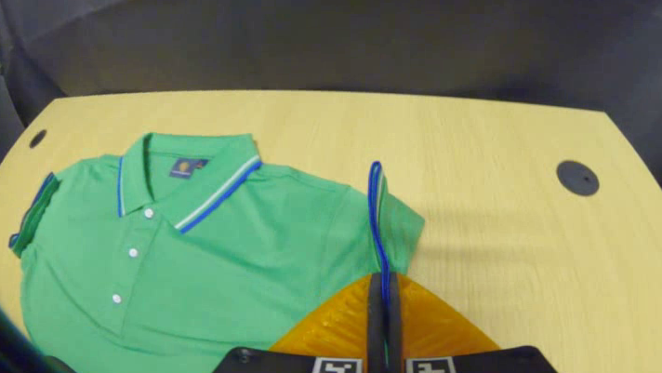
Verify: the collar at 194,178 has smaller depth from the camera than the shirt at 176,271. No.
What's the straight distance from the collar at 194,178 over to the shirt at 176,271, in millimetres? The shirt at 176,271 lies at a distance from the collar at 194,178 of about 109 millimetres.
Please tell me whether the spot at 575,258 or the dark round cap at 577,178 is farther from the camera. Between the spot at 575,258 and the dark round cap at 577,178, the greater distance from the camera belongs to the dark round cap at 577,178.
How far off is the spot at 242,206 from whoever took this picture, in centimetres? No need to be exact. The camera sees the spot at 242,206 at a depth of 26 centimetres.
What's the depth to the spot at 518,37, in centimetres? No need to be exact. Looking through the camera, the spot at 518,37 is about 25 centimetres away.
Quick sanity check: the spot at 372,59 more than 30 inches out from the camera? No.
